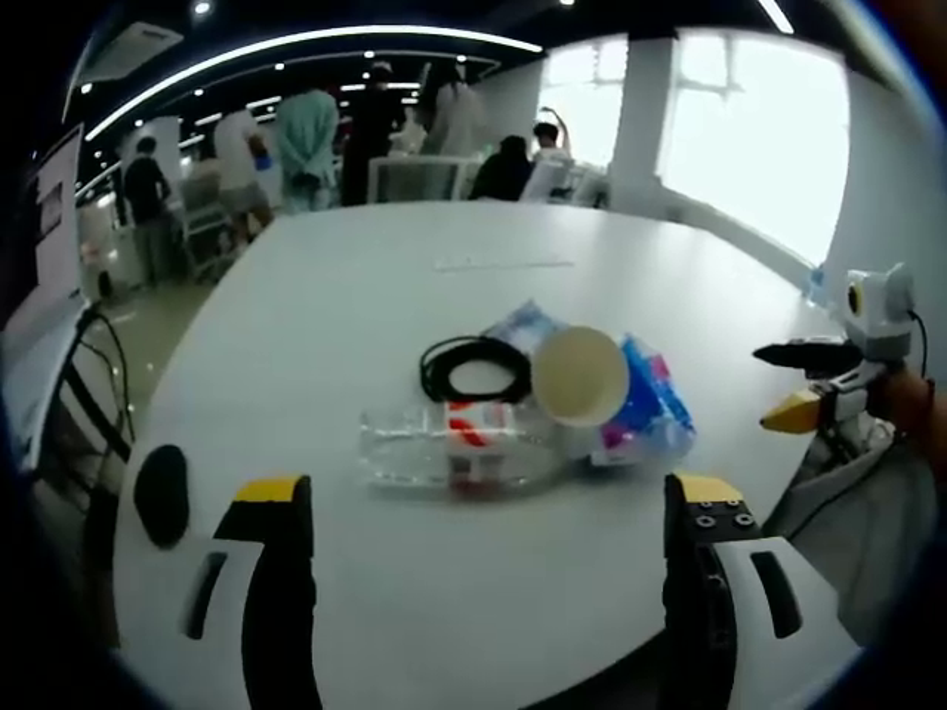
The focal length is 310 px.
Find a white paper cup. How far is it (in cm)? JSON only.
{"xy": [580, 366], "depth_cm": 21.0}
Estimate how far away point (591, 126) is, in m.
2.829
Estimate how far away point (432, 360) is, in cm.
32.4
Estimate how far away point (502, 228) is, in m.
0.781
